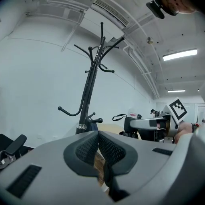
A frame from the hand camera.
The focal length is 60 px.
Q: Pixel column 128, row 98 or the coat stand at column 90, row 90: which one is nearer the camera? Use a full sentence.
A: Depth-wise, of pixel column 128, row 98 and the coat stand at column 90, row 90, the nearer is the coat stand at column 90, row 90.
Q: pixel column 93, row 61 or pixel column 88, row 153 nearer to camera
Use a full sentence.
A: Depth-wise, of pixel column 93, row 61 and pixel column 88, row 153, the nearer is pixel column 88, row 153.
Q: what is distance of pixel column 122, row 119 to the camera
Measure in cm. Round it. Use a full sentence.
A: Pixel column 122, row 119 appears at a camera distance of 196 cm.
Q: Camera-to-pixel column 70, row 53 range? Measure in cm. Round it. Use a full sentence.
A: In this image, the depth of pixel column 70, row 53 is roughly 98 cm.
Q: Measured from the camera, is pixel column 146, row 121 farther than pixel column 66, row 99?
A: no
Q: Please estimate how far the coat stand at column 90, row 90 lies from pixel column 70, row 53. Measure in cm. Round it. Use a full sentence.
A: The real-world distance between the coat stand at column 90, row 90 and pixel column 70, row 53 is approximately 131 cm.
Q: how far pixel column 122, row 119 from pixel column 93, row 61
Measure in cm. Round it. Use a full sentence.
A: The estimated distance from pixel column 93, row 61 to pixel column 122, row 119 is 194 cm.
